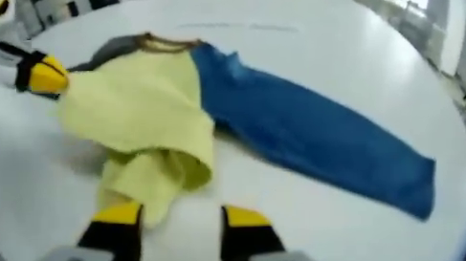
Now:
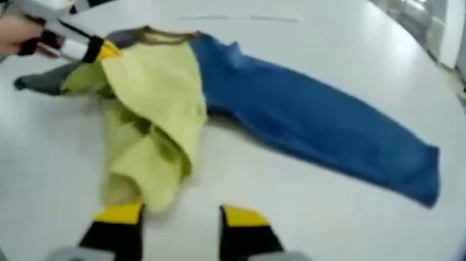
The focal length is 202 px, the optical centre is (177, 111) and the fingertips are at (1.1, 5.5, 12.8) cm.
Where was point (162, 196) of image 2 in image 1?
[159, 206]
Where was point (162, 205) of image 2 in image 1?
[159, 216]
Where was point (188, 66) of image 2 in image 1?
[187, 76]
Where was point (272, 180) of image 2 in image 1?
[269, 193]
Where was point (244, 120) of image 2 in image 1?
[242, 133]
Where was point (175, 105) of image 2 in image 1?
[175, 116]
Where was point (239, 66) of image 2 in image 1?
[239, 77]
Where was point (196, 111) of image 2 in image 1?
[197, 122]
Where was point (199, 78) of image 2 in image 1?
[198, 89]
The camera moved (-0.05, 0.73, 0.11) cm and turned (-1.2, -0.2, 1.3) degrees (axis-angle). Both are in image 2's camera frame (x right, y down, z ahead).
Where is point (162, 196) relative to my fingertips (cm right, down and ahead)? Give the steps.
Match in image 1: (159, 206)
Lens distortion: small
Without the rotation = (159, 206) rotated by (1.2, 0.2, -1.3) degrees = (162, 201)
Parallax in y = 201 - 196 = 5 px, too small to triangulate
Estimated depth ≈ 13.9 cm
Right of the camera ≈ -1.1 cm
Down from the camera ≈ 6.3 cm
From the fingertips = (right, down, depth) - fingertips = (-1.1, 6.3, 13.9) - (1.1, 5.5, 12.8) = (-2.2, 0.8, 1.1) cm
Between the fingers? maybe
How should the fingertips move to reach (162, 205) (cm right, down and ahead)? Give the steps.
Match in image 1: (159, 216)
Lens distortion: too large to triangulate
Estimated depth ≈ 13.5 cm
Right of the camera ≈ -1.1 cm
Down from the camera ≈ 6.8 cm
From the fingertips = (right, down, depth) - fingertips = (-1.1, 6.8, 13.5) - (1.1, 5.5, 12.8) = (-2.2, 1.3, 0.7) cm
Between the fingers? maybe
